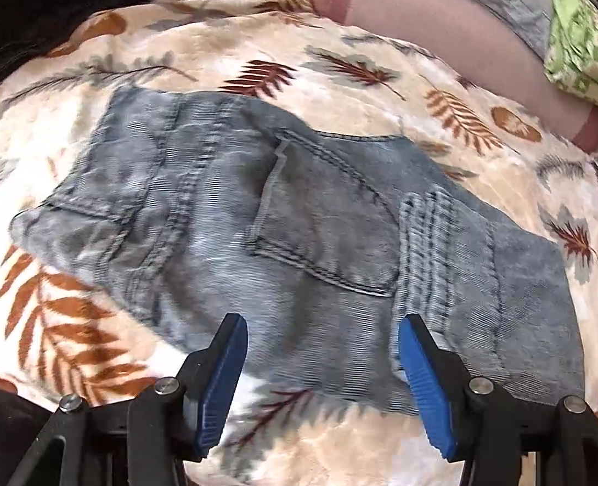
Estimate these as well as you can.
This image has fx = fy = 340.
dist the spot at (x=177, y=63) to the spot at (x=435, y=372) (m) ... 0.363
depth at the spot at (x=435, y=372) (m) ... 0.081
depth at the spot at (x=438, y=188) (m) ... 0.278
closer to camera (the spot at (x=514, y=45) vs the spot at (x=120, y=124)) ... spot at (x=120, y=124)
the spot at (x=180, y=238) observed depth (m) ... 0.180
